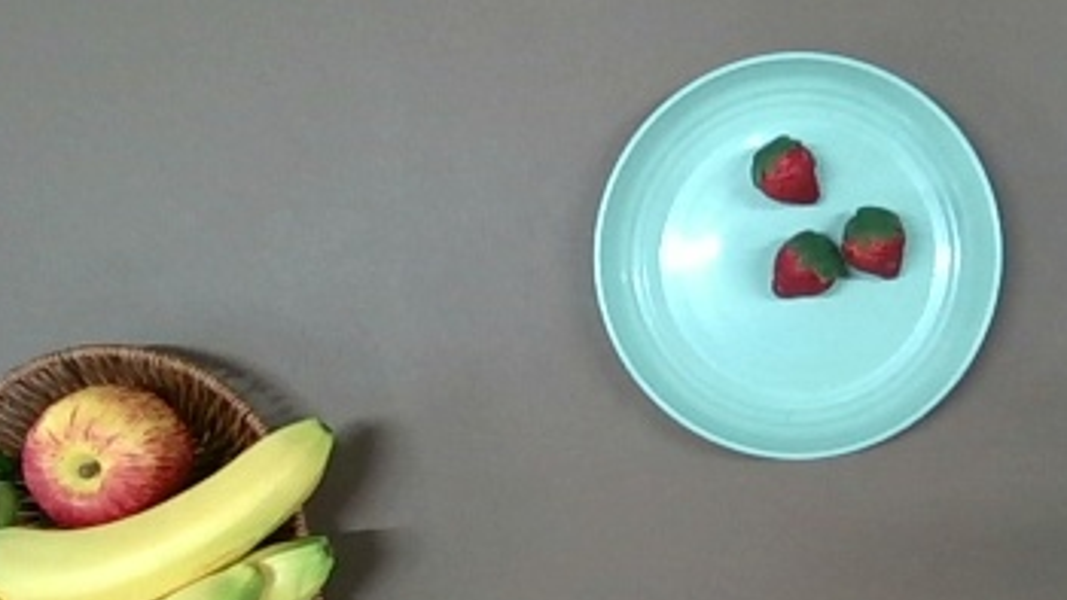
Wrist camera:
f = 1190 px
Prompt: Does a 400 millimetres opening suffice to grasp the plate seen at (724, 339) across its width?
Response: yep

